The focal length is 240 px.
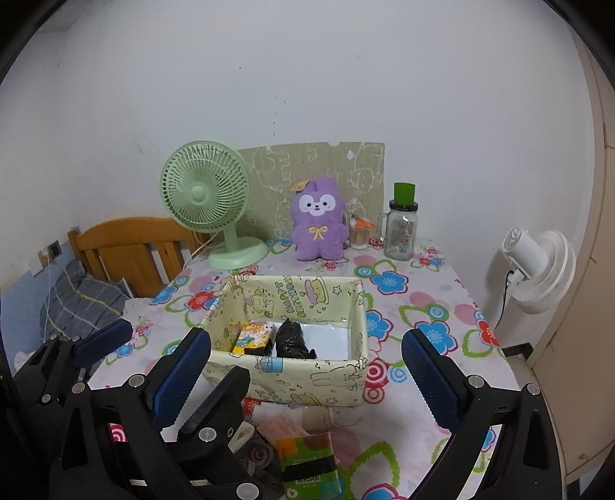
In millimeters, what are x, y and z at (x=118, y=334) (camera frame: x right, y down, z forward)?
(-136, 51, 127)

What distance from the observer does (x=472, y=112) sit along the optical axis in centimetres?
45.6

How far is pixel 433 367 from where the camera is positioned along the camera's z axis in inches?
3.02

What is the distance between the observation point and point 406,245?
0.537 m

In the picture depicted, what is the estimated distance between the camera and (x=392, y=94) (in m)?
0.485

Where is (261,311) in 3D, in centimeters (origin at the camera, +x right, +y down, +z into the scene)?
(-7.2, 7.8, 37.7)

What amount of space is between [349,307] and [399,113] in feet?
1.749

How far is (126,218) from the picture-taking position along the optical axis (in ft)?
2.397

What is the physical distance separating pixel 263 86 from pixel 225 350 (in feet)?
2.115

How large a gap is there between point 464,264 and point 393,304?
18.95 inches

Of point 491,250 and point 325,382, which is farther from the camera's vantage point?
point 491,250

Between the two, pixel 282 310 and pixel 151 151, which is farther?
pixel 151 151

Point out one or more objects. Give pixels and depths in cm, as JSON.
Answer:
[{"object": "cartoon-print pack", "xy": [256, 337], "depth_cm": 33.1}, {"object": "green packet", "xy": [308, 458], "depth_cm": 17.0}, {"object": "floral table", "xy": [431, 308], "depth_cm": 39.7}, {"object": "yellow fabric box", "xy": [308, 381], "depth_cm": 22.1}]

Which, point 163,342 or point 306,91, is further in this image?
point 306,91

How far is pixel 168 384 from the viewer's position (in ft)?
0.219

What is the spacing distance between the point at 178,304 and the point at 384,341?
1.396 feet

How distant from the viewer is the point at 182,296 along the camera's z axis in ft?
1.598

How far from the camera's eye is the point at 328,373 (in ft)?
0.691
